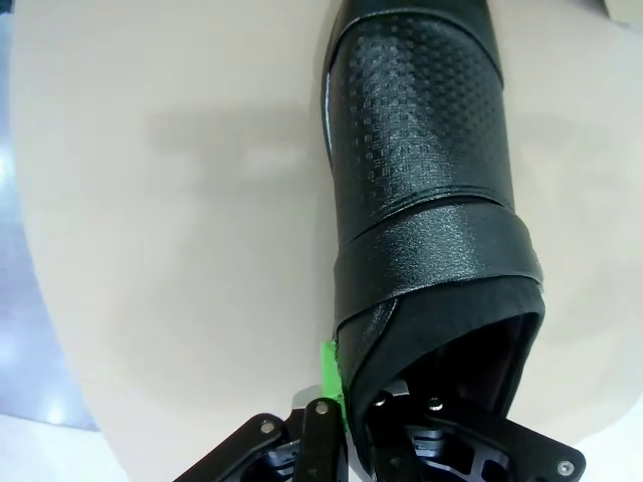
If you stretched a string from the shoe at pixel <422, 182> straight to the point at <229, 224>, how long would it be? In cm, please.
10.9
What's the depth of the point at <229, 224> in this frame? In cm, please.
18.5
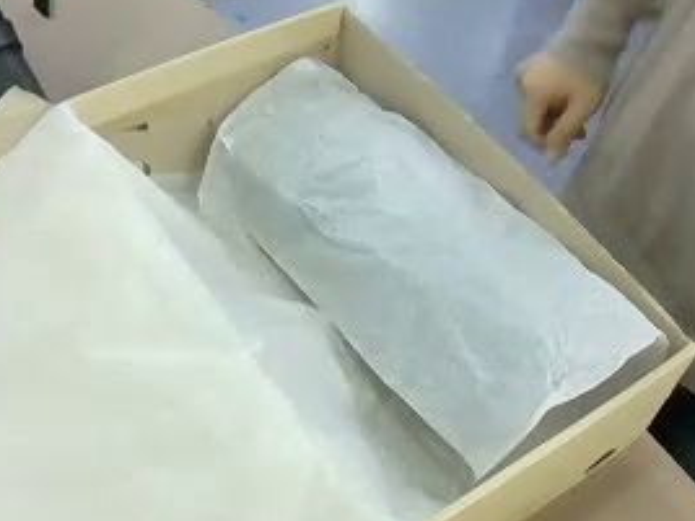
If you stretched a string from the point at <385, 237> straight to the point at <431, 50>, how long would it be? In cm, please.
158.4
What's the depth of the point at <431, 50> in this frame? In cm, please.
204.2
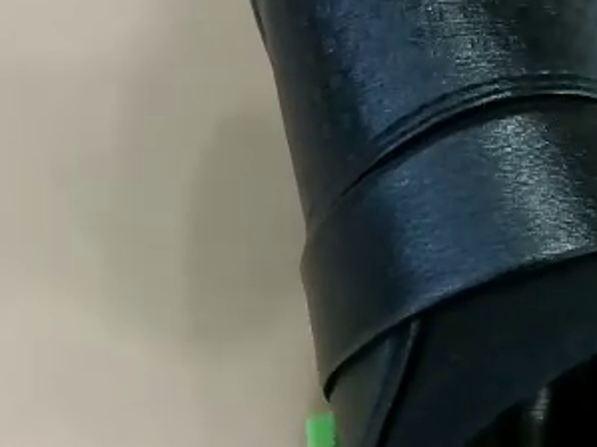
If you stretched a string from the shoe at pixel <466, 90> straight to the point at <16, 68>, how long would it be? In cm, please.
31.1
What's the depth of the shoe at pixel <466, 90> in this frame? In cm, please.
10.1
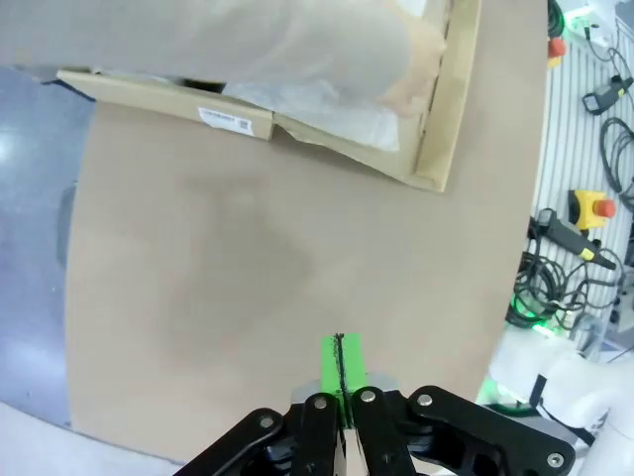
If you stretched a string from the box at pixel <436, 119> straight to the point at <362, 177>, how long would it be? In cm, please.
12.1
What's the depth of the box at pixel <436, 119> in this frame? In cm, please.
40.7
